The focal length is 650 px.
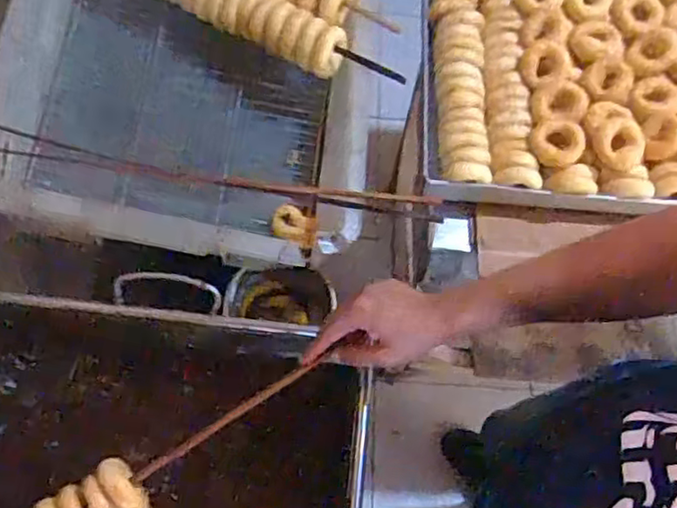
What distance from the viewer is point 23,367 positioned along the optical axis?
778 mm

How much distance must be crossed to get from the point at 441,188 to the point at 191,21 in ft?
1.500

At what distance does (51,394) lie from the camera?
788mm

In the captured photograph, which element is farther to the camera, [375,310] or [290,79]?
[290,79]

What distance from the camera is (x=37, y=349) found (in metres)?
0.787

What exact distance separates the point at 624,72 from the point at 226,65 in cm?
59.8

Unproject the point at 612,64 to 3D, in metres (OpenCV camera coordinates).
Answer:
(0.411, -0.279, 1.033)

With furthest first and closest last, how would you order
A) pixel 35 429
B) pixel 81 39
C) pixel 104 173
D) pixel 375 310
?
pixel 81 39 > pixel 104 173 > pixel 35 429 > pixel 375 310

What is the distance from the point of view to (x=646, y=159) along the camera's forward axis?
95.5 centimetres

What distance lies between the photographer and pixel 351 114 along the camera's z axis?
1.014 metres

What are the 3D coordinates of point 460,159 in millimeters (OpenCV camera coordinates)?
(173, -131, 958)

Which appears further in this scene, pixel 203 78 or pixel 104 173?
pixel 203 78

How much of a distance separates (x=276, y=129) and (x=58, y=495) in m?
0.613

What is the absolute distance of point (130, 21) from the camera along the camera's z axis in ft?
3.313

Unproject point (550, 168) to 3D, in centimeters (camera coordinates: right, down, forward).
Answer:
(30.2, -11.8, 95.9)

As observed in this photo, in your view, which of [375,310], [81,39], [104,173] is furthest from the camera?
[81,39]

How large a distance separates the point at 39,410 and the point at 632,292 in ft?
2.233

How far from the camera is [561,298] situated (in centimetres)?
61.5

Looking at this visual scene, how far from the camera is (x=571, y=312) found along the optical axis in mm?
616

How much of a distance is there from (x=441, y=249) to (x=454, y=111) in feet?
0.668

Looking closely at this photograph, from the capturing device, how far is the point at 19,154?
835 millimetres

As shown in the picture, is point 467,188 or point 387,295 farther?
point 467,188

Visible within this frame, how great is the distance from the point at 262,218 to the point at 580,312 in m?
0.492
